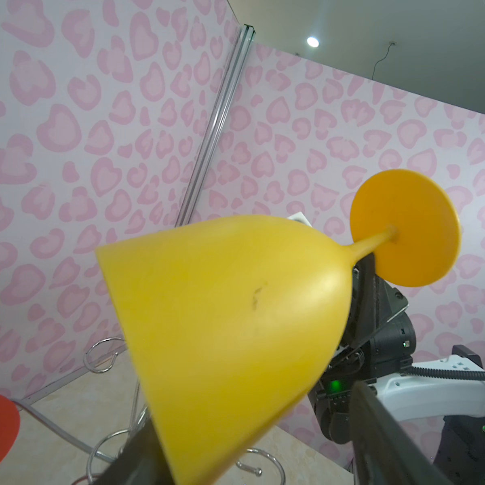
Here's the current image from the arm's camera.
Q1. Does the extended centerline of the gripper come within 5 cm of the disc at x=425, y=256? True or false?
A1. false

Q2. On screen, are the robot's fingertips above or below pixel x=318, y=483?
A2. above

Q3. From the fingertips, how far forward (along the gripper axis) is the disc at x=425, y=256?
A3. around 0.092 m

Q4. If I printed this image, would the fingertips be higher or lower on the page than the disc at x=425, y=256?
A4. lower

